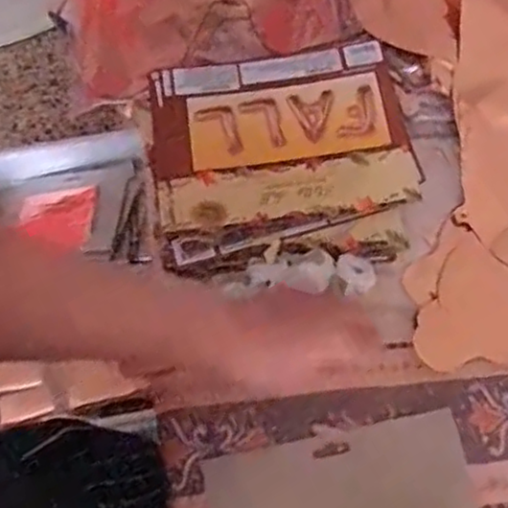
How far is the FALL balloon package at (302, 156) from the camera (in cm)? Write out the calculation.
Endpoints: (147, 163), (419, 163)
Real size ≈ 23.7 cm
Size in the image = 419 − 147 = 272 px
Focal length ≈ 690 px
Depth = focal length × real size / size in the image = 690 × 23.7 / 272 = 60.1 cm
